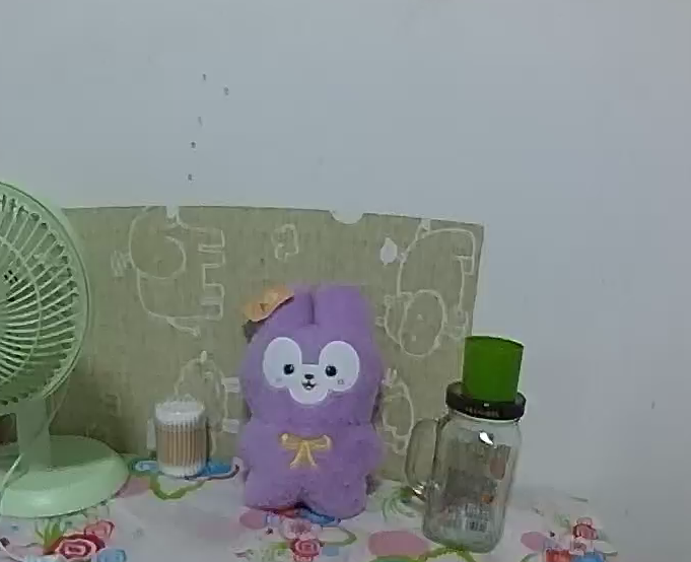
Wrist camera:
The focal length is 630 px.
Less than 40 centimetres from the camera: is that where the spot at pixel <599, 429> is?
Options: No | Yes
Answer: No
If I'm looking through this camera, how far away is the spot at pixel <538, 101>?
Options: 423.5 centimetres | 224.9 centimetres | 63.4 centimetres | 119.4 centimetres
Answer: 63.4 centimetres
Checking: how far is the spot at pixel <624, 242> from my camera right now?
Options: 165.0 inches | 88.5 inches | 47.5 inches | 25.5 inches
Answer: 25.5 inches
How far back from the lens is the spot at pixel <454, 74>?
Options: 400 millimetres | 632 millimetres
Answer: 632 millimetres
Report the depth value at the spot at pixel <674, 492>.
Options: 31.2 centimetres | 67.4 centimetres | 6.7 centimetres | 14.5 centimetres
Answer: 67.4 centimetres
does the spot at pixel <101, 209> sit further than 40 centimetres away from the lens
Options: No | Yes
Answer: Yes
